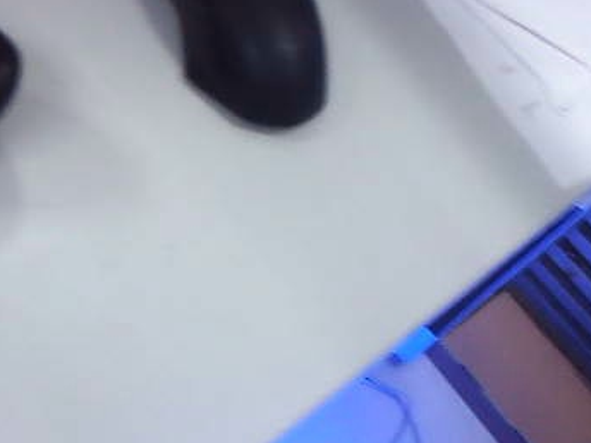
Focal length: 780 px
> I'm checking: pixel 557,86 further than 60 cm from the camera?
nope
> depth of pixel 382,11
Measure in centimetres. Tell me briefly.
Pixel 382,11 has a depth from the camera of 41.0 cm.
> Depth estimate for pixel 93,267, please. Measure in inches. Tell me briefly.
The z-distance from the camera to pixel 93,267 is 11.4 in.
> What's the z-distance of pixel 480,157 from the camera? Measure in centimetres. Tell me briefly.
Seen from the camera, pixel 480,157 lies at a depth of 37.8 cm.
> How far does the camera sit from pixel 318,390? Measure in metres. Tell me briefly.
Along the camera's viewing axis, pixel 318,390 is 0.290 m out.
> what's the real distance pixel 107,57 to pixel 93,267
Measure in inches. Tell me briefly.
As the crow flies, pixel 107,57 to pixel 93,267 is 4.0 in.
